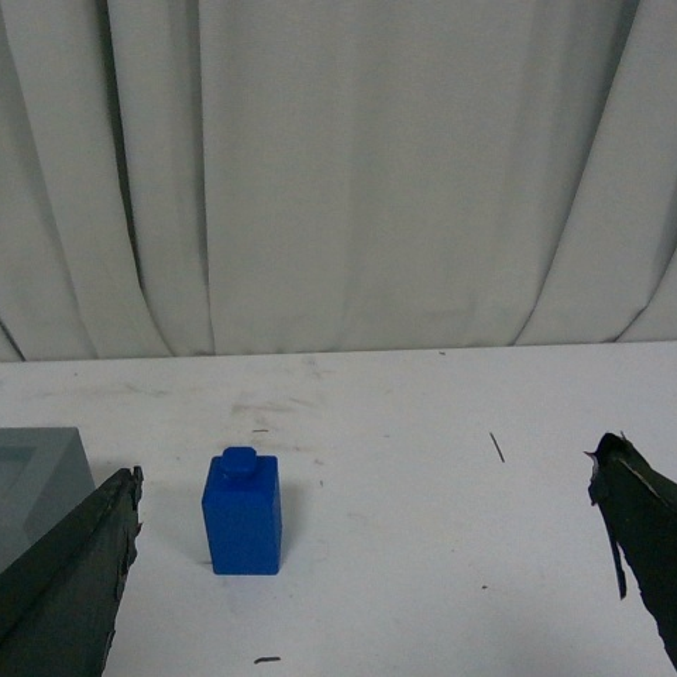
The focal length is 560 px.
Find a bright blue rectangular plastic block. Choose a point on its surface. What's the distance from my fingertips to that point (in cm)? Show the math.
Where the fingertips would meet: at (343, 471), depth ≈ 10.0 cm
Bright blue rectangular plastic block: at (240, 499), depth ≈ 35.0 cm
Ahead = object depth - fingertip depth = 35.0 - 10.0 = 25.0 cm
Right of the fingertips ≈ -4.5 cm
Down from the fingertips ≈ 7.4 cm
Straight-line distance = √(ahead² + right² + down²) = √(25.0² + (-4.5)² + 7.4²) = 26.5 cm
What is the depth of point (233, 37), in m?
0.430
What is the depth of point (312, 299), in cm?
58.4
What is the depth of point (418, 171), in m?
0.498
